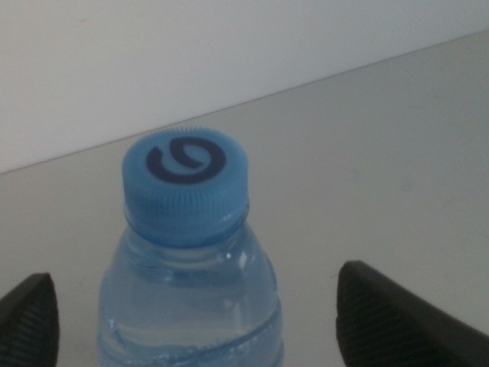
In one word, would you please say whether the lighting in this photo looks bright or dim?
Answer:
Dim
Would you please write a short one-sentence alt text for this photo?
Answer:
A clear plastic bottle with a blue cap stands on a plain grey surface between two dark gripper fingers.
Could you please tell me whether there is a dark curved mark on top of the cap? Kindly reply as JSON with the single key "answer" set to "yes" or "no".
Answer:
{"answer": "yes"}
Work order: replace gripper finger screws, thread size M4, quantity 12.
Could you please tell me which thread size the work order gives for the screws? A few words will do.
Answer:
M4 thread
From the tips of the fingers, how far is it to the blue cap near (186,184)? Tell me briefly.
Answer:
That's about 9.5 in.
